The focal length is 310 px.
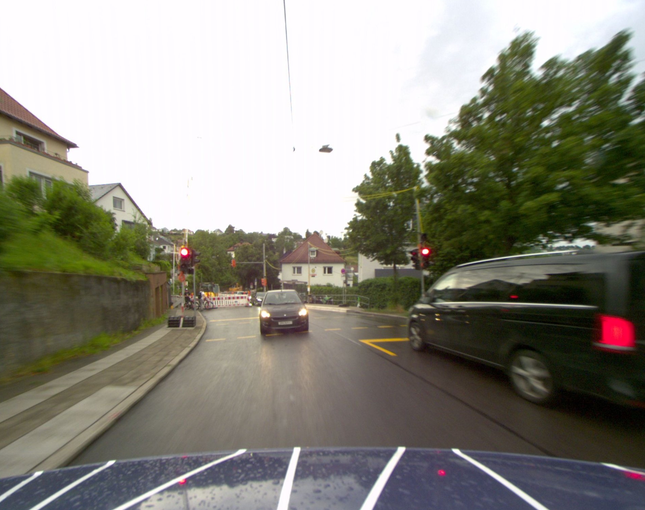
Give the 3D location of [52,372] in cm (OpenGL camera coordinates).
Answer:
(-532, -229, -541)

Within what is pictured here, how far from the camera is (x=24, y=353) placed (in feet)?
16.2

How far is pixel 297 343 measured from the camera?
8749mm

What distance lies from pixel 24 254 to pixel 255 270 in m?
44.8

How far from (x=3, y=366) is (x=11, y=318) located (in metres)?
0.81

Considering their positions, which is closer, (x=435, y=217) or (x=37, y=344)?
(x=37, y=344)

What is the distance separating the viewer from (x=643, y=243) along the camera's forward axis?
368 inches

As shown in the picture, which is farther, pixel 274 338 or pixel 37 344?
pixel 274 338

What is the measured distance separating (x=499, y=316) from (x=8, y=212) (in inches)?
287

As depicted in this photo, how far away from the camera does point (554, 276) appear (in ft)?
12.9

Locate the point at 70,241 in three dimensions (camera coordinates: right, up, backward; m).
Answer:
(-10.38, 0.57, -12.02)

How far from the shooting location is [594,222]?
352 inches

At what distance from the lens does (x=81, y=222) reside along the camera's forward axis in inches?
470

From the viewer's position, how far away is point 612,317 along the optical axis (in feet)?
10.3

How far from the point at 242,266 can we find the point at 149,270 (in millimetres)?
31872

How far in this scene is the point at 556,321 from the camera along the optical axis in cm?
366

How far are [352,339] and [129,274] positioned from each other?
9622mm

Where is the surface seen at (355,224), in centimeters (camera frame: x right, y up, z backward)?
(178, 166, -1834)

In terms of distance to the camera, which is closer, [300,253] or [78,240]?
[78,240]

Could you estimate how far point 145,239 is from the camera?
2154 centimetres

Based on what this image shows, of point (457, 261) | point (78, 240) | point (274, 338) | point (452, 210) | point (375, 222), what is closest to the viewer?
point (274, 338)

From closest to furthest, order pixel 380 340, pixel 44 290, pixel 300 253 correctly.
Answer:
pixel 44 290
pixel 380 340
pixel 300 253

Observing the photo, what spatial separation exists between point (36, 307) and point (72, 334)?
1.25 meters
